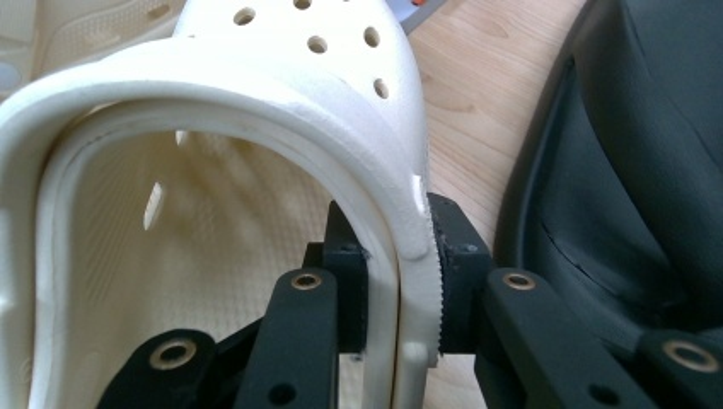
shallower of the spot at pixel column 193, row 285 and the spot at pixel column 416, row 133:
spot at pixel column 416, row 133
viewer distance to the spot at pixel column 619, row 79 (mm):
146
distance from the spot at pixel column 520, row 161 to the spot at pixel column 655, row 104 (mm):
55
